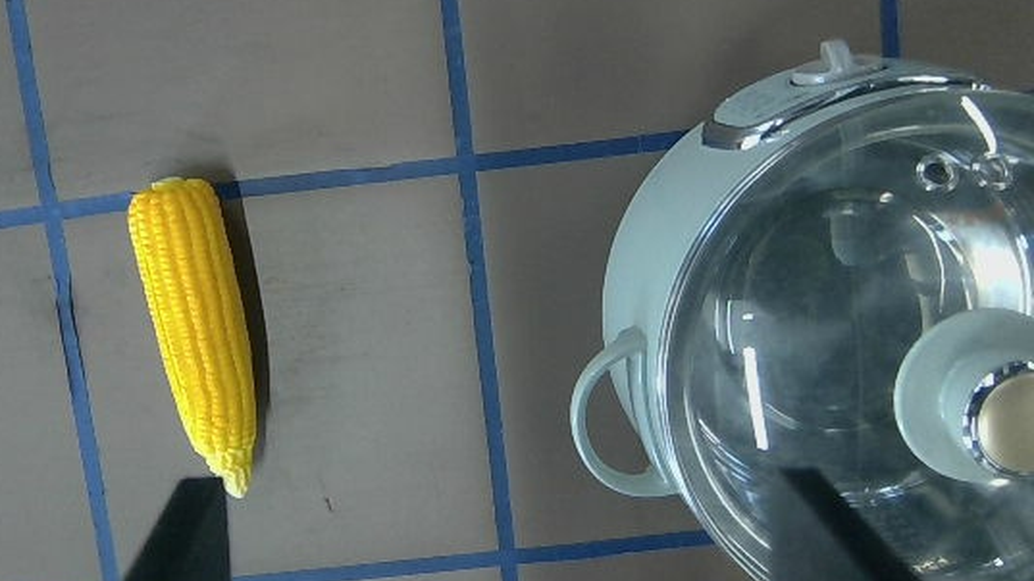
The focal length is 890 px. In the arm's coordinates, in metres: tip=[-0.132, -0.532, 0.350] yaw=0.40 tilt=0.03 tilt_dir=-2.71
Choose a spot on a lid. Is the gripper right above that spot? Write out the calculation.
Lid: pixel (848, 335)
Going straight down, the gripper lands at: (464, 210)
Error right in the picture ≈ 0.191 m
Error up in the picture ≈ -0.056 m
Picture right, in the arm's axes = (cos(yaw), sin(yaw)) = (cos(0.40), sin(0.40)) = (0.921, 0.389)
Picture up, in the arm's axes = (-sin(yaw), cos(yaw)) = (-0.389, 0.921)
Move = error right × picture right + error up × picture up = 0.191 × (0.921, 0.389) + (-0.056) × (-0.389, 0.921) = (0.198, 0.023) m
New position = tip + move = (-0.132, -0.532) + (0.198, 0.023) = (0.066, -0.509) m
Length of the move = √(0.198² + 0.023²) = 0.199 m
Lined up (within 0.02 m)? 0.199 ≥ 0.02, so no
